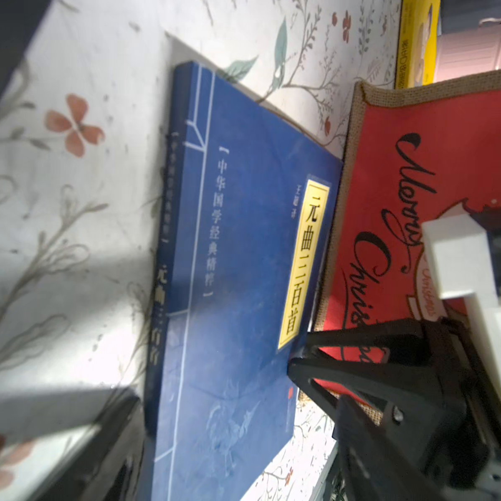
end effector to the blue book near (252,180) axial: 5.2 cm
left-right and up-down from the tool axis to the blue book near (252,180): 0.6 cm right, 6.0 cm up
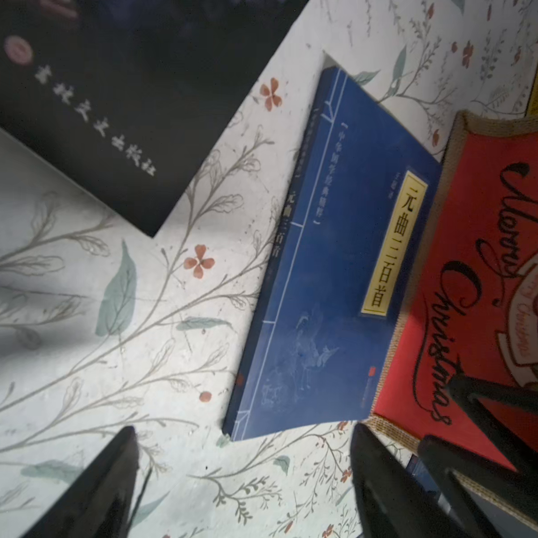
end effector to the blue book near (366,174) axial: 11.4 cm
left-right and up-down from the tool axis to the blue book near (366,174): 7.1 cm right, 5.5 cm up
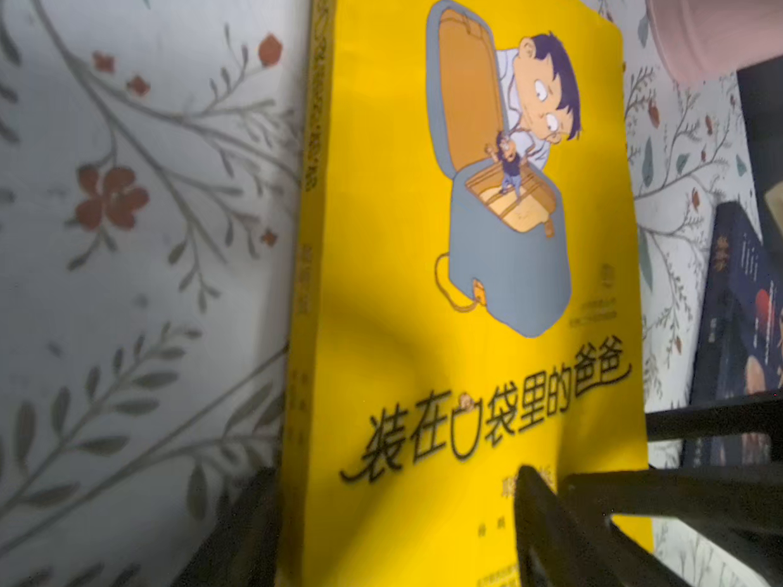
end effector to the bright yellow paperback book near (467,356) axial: 2.8 cm
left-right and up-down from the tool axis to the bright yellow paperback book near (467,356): 2.0 cm right, 1.2 cm up
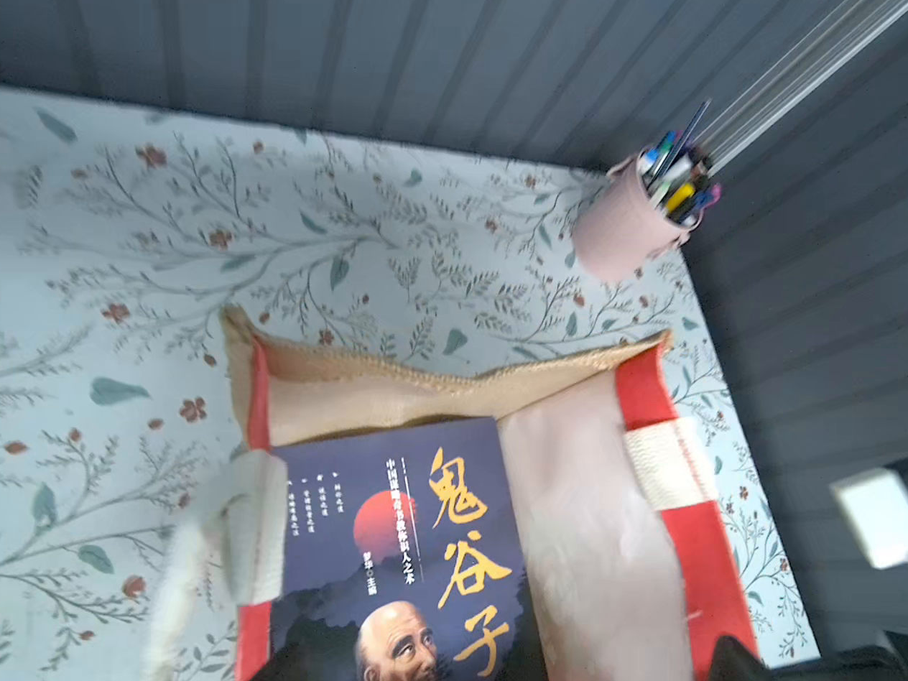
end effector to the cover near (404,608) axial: 11.9 cm
